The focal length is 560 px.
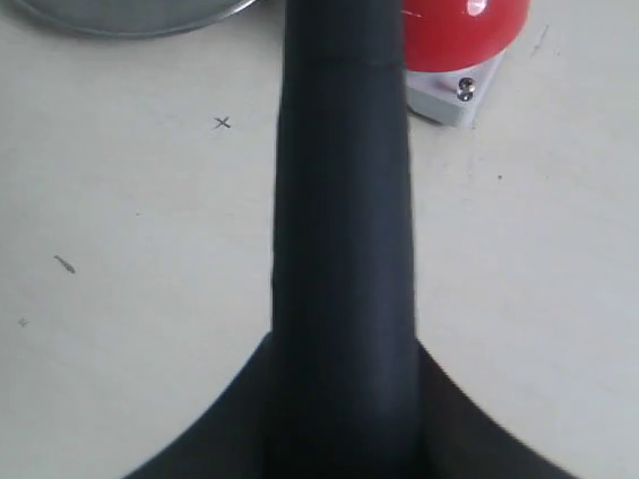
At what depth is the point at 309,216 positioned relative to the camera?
7.6cm

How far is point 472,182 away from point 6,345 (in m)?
0.24

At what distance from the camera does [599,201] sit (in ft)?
0.90

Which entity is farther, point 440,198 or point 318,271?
point 440,198

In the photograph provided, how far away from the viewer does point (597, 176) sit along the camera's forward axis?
0.28 m

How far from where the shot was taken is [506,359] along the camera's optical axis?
0.834ft

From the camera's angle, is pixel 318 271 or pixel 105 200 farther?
pixel 105 200

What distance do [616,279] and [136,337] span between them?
22.7 cm

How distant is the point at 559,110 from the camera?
0.29m

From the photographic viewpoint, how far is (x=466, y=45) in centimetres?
24.8

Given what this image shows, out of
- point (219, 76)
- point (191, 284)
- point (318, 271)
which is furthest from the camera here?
point (219, 76)

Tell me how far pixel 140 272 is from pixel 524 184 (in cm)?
19.5

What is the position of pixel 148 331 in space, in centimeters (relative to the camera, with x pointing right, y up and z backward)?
(-8.0, -4.3, -26.7)

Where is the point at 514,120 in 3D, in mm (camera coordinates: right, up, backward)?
(102, 62, -288)

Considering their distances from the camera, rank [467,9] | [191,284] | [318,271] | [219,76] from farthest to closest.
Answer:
[219,76], [191,284], [467,9], [318,271]

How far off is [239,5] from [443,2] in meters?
0.12

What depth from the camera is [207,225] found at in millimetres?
281

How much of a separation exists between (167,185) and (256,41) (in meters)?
0.10

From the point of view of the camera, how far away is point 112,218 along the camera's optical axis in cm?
28.5

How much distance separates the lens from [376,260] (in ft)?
0.25

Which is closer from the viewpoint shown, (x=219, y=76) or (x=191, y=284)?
(x=191, y=284)

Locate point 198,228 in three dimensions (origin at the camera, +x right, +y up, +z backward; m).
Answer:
(-0.060, 0.005, -0.281)

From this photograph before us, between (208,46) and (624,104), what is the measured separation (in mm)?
227
